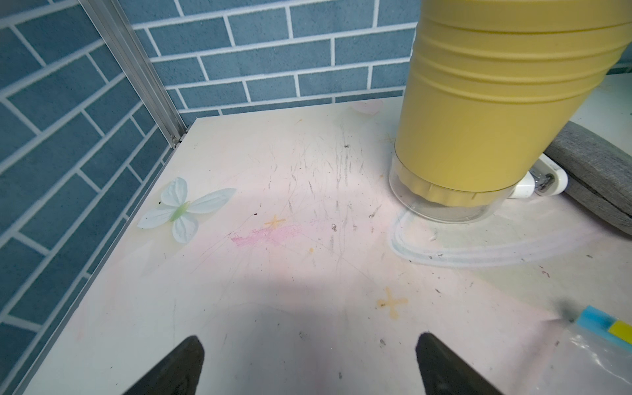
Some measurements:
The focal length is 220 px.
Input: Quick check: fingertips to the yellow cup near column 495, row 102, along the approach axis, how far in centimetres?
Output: 7.5 cm
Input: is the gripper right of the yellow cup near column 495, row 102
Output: no
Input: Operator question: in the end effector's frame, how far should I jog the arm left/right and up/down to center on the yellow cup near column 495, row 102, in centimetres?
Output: right 10.6 cm, up 8.3 cm
